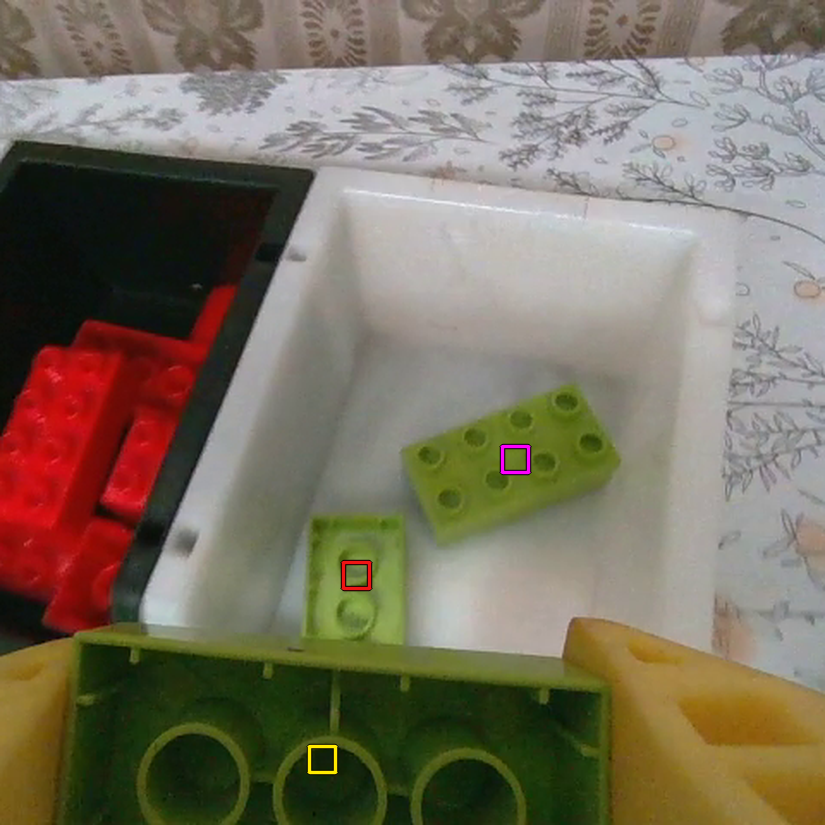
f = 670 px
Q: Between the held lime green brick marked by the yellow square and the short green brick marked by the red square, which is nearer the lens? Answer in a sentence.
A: I'd say the held lime green brick.
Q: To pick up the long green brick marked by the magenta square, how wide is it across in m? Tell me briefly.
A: Around 0.035 m across.
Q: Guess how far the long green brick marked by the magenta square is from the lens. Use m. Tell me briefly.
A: About 0.215 m from the camera.
